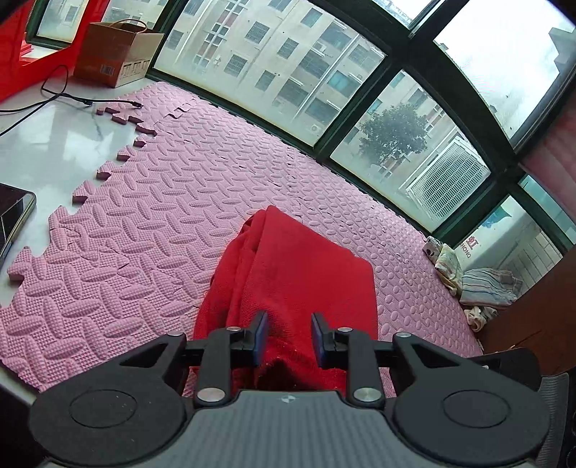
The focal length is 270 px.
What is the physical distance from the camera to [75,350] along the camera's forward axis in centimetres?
13.3

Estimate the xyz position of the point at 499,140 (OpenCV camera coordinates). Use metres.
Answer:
(0.730, -0.393, 0.657)

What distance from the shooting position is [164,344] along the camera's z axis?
8.3cm

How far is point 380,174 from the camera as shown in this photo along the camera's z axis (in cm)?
83.6

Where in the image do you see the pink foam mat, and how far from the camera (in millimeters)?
(137, 202), 263 millimeters

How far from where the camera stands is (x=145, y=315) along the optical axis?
0.19m

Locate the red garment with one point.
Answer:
(288,281)

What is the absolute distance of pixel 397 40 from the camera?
1.644 ft

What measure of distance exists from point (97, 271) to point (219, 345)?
0.17 metres

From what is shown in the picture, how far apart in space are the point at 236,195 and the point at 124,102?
29.6 centimetres

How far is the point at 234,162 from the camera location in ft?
1.50

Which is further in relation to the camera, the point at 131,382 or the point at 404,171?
the point at 404,171

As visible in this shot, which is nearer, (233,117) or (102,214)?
(102,214)

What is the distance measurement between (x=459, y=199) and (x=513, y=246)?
18.10 inches

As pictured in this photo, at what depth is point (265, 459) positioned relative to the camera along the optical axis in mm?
41

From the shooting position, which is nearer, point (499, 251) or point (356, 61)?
point (356, 61)

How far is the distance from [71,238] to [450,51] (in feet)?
3.10

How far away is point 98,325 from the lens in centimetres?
15.8

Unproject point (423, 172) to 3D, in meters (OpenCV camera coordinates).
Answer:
(0.470, -0.284, 0.825)
